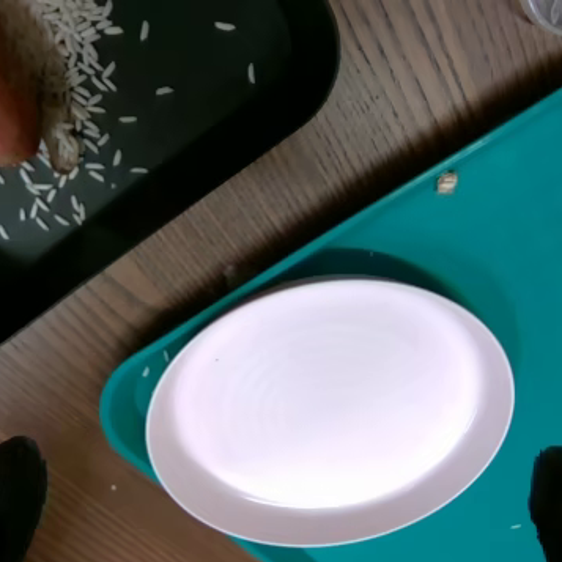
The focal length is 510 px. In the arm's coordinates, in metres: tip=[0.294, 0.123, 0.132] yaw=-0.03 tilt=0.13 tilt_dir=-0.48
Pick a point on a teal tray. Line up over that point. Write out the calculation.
Teal tray: at (545, 246)
Going straight down, the gripper lands at: (248, 201)
Offset right in the picture ≈ 0.140 m
Offset up in the picture ≈ -0.024 m
Picture right, in the arm's axes = (cos(yaw), sin(yaw)) = (cos(-0.03), sin(-0.03)) = (1.000, -0.030)
Picture up, in the arm's axes = (-sin(yaw), cos(yaw)) = (0.030, 1.000)
Move = offset right × picture right + offset up × picture up = 0.140 × (1.000, -0.030) + (-0.024) × (0.030, 1.000) = (0.139, -0.028) m
Goal = tip + move = (0.294, 0.123) + (0.139, -0.028) = (0.433, 0.095) m
Length of the move = √(0.139² + (-0.028)²) = 0.142 m
Lined up to begin with (within 0.02 m)? 0.142 ≥ 0.02, so no
